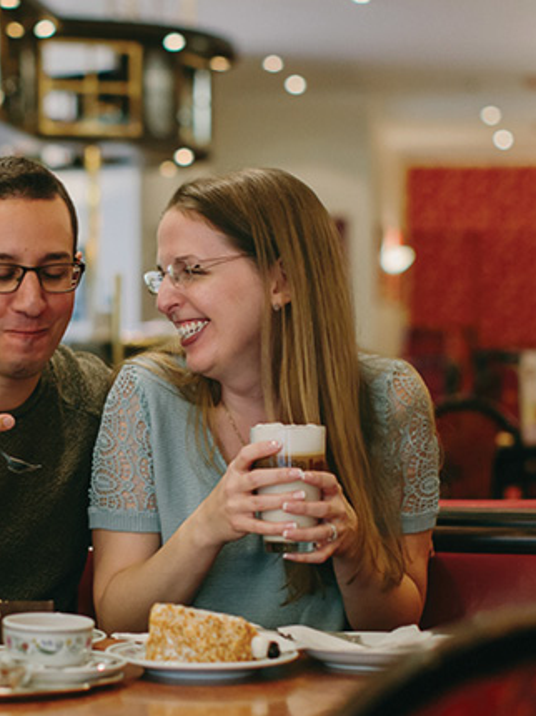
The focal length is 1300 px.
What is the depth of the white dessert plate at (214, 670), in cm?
138.5
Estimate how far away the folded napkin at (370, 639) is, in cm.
150.6
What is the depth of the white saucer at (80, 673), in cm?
135.4
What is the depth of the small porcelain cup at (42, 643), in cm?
138.0
